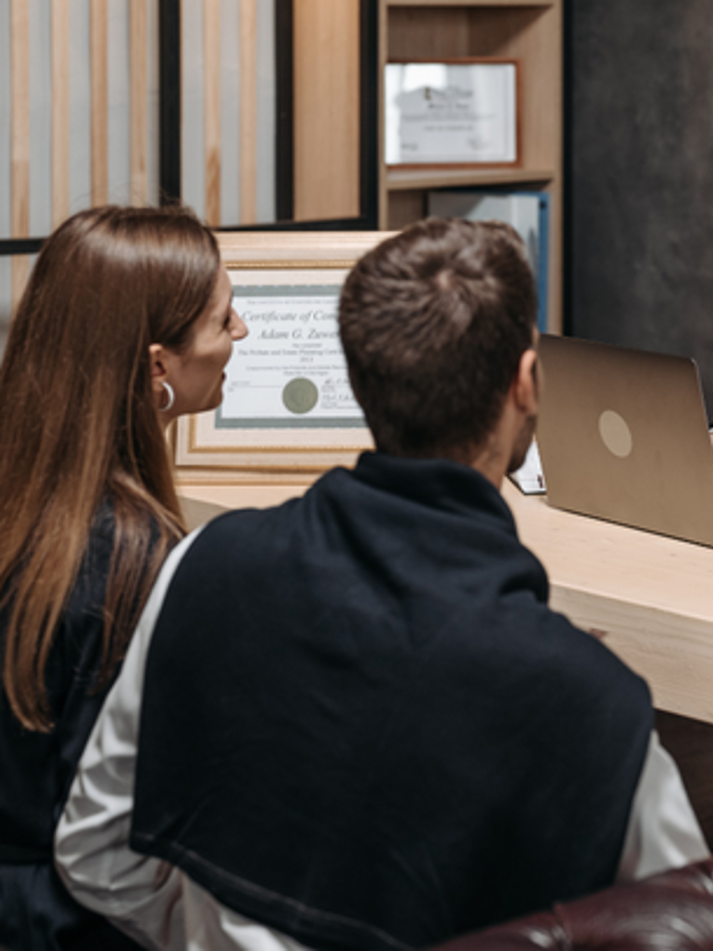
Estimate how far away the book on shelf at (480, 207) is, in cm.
468.1
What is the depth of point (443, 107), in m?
4.635
